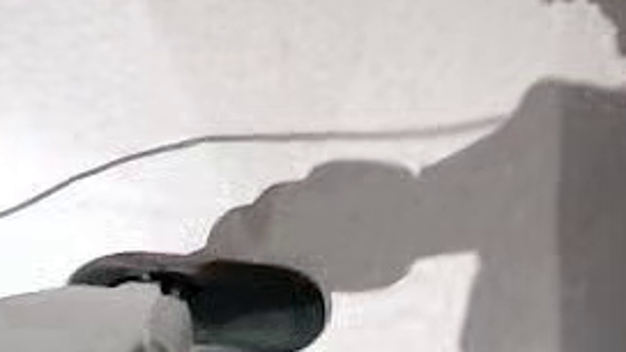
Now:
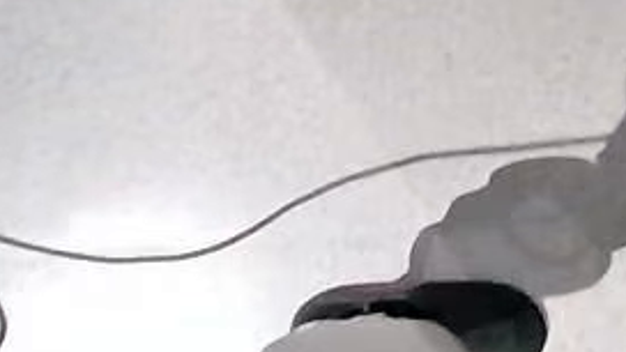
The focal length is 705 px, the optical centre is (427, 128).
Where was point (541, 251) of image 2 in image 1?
[344, 246]
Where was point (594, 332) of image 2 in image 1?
[377, 327]
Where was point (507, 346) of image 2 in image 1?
[282, 331]
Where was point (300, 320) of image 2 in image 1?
[73, 280]
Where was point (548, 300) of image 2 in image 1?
[337, 292]
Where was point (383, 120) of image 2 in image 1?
[207, 95]
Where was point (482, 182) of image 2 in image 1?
[300, 174]
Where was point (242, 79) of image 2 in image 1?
[66, 29]
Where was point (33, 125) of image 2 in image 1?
out of view
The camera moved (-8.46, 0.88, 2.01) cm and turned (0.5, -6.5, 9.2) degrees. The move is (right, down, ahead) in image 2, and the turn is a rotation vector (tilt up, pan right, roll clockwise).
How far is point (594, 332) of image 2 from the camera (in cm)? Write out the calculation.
Match in image 1: (377, 327)
Lens distortion: small
With the camera's turn undone = (377, 327) rotated by (-0.5, 6.5, -9.2) degrees = (490, 333)
Shift in x = 490 - 594 = -104 px
Pixels from centre = 490 - 427 = 63 px
Depth = (focal length * move right - pixels from centre * move ahead) / shift = (705 * (-8.46) - 63 * 2.01) / (-104) = (-5964.3 - 126.63) / (-104) = -6090.93 / (-104) = 58.6 cm
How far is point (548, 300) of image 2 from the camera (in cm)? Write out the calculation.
Match in image 1: (337, 292)
Lens distortion: small
With the camera's turn undone = (337, 292) rotated by (-0.5, 6.5, -9.2) degrees = (445, 303)
Shift in x = 445 - 548 = -103 px
Pixels from centre = 445 - 427 = 18 px
Depth = (focal length * move right - pixels from centre * move ahead) / shift = (705 * (-8.46) - 18 * 2.01) / (-103) = (-5964.3 - 36.18) / (-103) = -6000.48 / (-103) = 58.3 cm
